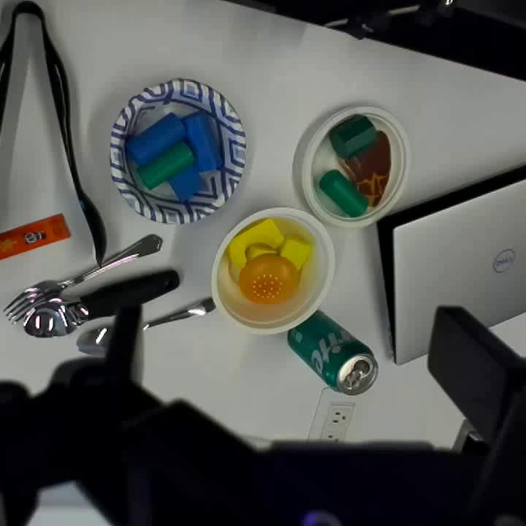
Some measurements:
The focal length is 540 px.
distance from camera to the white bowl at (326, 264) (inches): 25.2
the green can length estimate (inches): 4.4
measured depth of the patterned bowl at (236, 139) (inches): 22.9
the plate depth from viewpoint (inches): 25.3
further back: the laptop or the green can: laptop
